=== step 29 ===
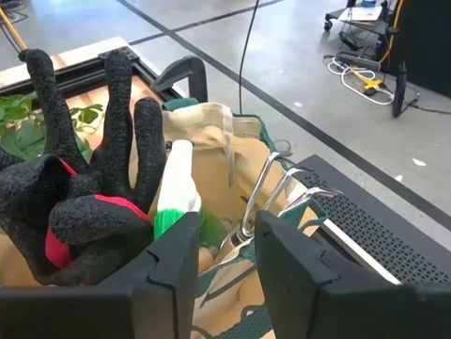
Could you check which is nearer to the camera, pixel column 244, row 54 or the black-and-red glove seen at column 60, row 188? black-and-red glove seen at column 60, row 188
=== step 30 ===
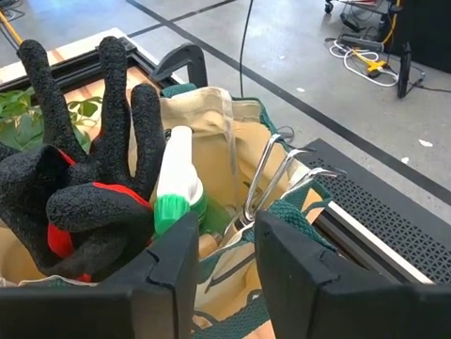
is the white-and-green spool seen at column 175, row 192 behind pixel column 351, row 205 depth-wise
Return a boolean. false
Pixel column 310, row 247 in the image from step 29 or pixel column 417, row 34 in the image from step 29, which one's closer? pixel column 310, row 247 in the image from step 29
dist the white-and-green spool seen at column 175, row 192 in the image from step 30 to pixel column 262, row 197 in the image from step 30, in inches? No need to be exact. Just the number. 3
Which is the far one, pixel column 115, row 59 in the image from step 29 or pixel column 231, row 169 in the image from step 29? pixel column 231, row 169 in the image from step 29
